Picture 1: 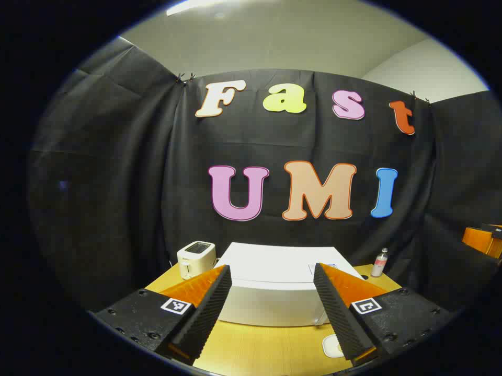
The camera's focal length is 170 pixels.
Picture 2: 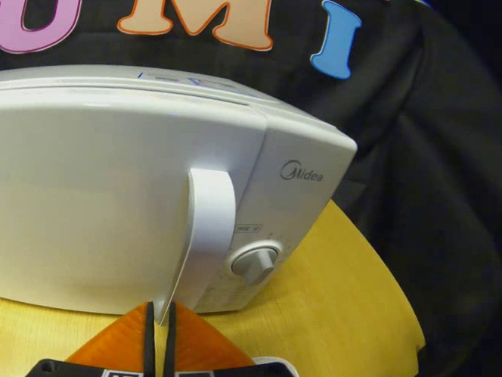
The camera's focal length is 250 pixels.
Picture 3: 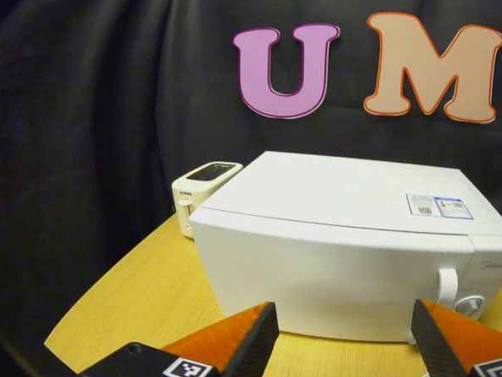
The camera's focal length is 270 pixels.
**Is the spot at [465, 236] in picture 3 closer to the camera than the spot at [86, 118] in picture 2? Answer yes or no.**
No.

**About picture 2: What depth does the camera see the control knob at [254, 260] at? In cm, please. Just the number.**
16.6

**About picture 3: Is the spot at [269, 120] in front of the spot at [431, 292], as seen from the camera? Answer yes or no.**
No.

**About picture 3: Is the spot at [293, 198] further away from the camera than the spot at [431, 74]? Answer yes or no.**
No.

